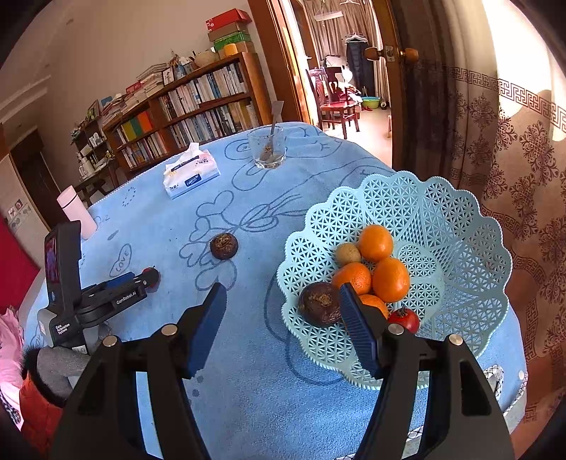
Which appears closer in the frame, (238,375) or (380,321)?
(380,321)

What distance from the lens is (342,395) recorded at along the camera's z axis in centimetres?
13.3

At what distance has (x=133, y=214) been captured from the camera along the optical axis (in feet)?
1.45

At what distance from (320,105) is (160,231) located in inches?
110.15

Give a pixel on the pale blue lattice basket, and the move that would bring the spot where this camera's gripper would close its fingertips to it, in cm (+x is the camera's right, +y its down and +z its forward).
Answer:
(456,226), offset (18.0, -4.1, 4.0)

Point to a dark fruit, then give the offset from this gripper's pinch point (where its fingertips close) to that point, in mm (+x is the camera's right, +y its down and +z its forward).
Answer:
(319, 309), offset (29, 24, 32)

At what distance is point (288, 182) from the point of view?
371mm

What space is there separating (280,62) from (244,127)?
501 millimetres

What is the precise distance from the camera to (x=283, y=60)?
105.9cm

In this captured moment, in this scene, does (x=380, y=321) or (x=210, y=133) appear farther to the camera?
(x=210, y=133)

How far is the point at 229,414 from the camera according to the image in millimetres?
136

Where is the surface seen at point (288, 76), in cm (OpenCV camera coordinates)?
(5.3, -98.6, 113.2)

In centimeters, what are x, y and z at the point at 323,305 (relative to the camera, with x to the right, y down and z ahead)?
(3.4, 5.8, 16.3)

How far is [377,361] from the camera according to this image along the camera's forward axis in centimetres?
6.2

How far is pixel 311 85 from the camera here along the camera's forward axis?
2244 millimetres

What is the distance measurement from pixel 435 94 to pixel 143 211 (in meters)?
1.15

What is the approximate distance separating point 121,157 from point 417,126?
7.970 ft

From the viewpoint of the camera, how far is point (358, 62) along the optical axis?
10.094ft

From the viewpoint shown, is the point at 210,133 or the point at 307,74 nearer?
the point at 210,133
